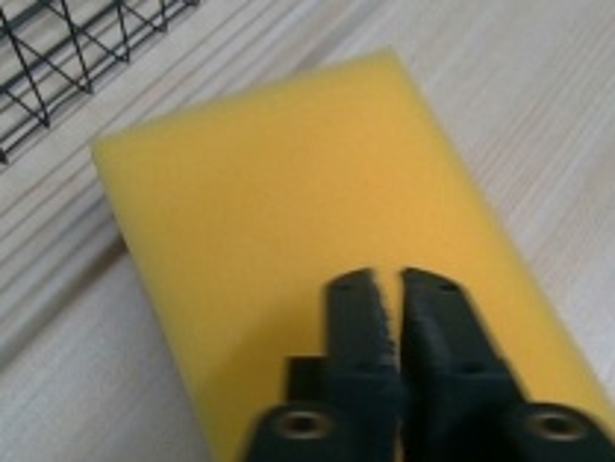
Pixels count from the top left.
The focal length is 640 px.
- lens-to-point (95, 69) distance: 17.2 cm
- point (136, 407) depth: 13.7 cm
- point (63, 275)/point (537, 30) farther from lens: point (537, 30)
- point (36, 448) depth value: 13.2 cm
